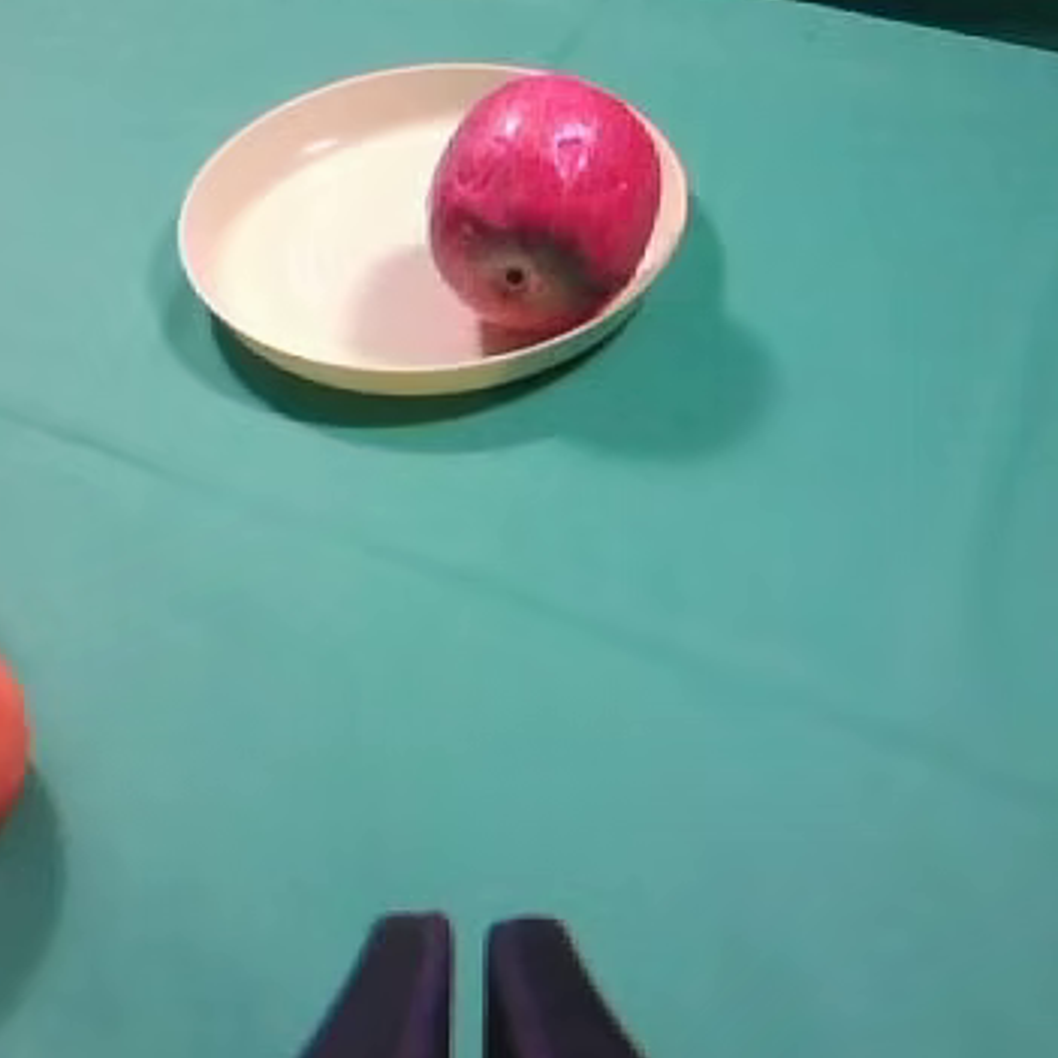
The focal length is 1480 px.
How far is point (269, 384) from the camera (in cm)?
51.4
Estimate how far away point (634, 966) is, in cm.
36.6
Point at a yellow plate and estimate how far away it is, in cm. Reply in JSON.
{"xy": [299, 224], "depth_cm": 56.4}
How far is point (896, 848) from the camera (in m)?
0.382
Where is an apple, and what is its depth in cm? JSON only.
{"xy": [550, 170], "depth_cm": 46.1}
